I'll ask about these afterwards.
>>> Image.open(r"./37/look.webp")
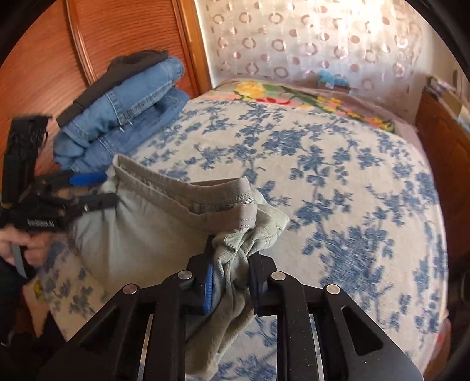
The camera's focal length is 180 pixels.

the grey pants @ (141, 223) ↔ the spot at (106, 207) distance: 5.2 cm
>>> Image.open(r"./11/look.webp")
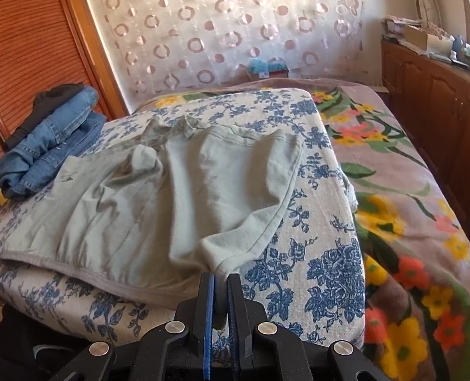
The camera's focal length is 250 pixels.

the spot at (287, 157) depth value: 26.7 cm
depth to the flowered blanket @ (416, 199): 51.4 cm
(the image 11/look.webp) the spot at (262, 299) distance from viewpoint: 15.9 cm
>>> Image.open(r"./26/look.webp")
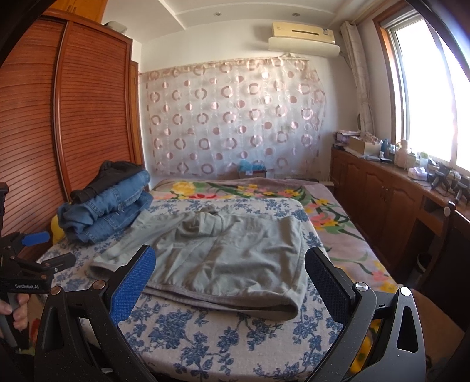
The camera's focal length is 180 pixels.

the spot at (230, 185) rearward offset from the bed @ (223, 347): 133.2 cm
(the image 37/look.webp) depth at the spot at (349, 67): 112.1 cm
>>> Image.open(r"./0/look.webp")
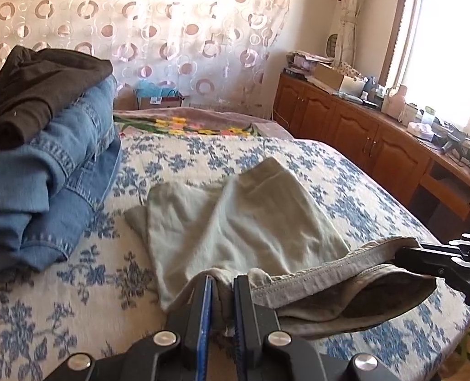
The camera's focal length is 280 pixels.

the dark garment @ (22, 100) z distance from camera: 16.1 cm
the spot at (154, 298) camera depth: 20.2 cm
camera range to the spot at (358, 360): 6.0 cm
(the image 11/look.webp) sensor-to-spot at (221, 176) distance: 25.8 cm
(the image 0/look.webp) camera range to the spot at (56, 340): 14.7 cm
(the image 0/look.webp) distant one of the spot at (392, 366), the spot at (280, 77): The spot at (280, 77)
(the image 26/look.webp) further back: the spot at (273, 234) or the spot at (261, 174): The spot at (261, 174)
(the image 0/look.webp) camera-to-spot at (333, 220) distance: 34.9 cm
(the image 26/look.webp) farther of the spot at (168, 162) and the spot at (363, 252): The spot at (168, 162)
